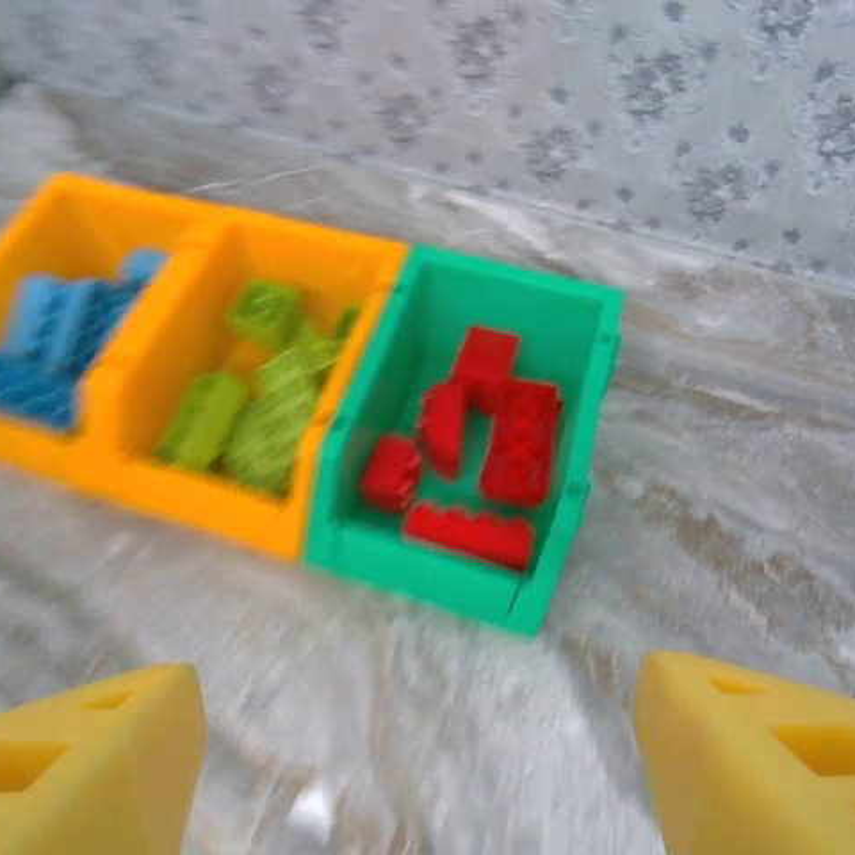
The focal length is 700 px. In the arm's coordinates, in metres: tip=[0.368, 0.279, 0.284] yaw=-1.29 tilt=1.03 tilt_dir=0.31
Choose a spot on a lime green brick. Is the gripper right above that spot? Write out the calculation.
Lime green brick: at (262, 316)
Spot straight below the gripper: (450, 831)
Error right in the picture ≈ -0.097 m
Error up in the picture ≈ 0.265 m
Picture right, in the arm's axes = (cos(yaw), sin(yaw)) = (cos(-1.29), sin(-1.29)) = (0.277, -0.961)
Picture up, in the arm's axes = (-sin(yaw), cos(yaw)) = (0.961, 0.277)
Move = error right * picture right + error up * picture up = -0.097 * (0.277, -0.961) + 0.265 * (0.961, 0.277) = (0.228, 0.167) m
Goal = tip + move = (0.368, 0.279) + (0.228, 0.167) = (0.596, 0.446) m
Distance to move = sqrt(0.228^2 + 0.167^2) = 0.283 m
Lined up (within 0.02 m)? 0.283 >= 0.02, so no
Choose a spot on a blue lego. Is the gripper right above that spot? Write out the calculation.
Blue lego: at (6, 383)
Spot straight below the gripper: (450, 831)
Error right in the picture ≈ -0.242 m
Error up in the picture ≈ 0.223 m
Picture right, in the arm's axes = (cos(yaw), sin(yaw)) = (cos(-1.29), sin(-1.29)) = (0.277, -0.961)
Picture up, in the arm's axes = (-sin(yaw), cos(yaw)) = (0.961, 0.277)
Move = error right * picture right + error up * picture up = -0.242 * (0.277, -0.961) + 0.223 * (0.961, 0.277) = (0.147, 0.294) m
Goal = tip + move = (0.368, 0.279) + (0.147, 0.294) = (0.515, 0.573) m
Distance to move = sqrt(0.147^2 + 0.294^2) = 0.329 m
Lined up (within 0.02 m)? 0.329 >= 0.02, so no
